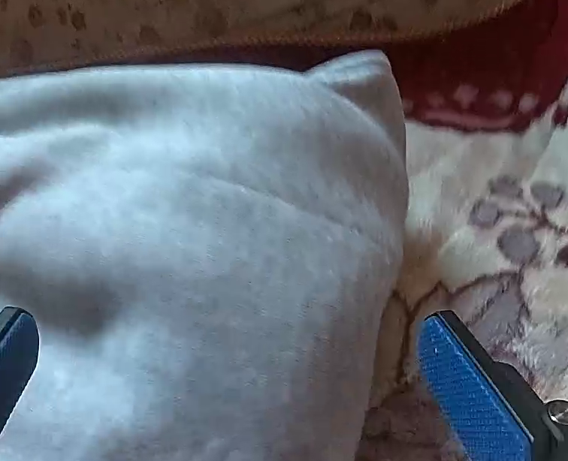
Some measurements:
**Question:** From the camera, how far is the point at x=553, y=379?
A: 31 cm B: 20 cm
**Answer:** B: 20 cm

**Question:** From the camera, how far is the point at x=291, y=414?
A: 6 cm B: 56 cm C: 13 cm D: 27 cm
**Answer:** C: 13 cm

**Question:** From the camera, how far is the point at x=213, y=331?
A: 13 cm B: 22 cm C: 38 cm
**Answer:** A: 13 cm

**Question:** From the camera, how far is the point at x=153, y=344?
A: 27 cm B: 13 cm
**Answer:** B: 13 cm

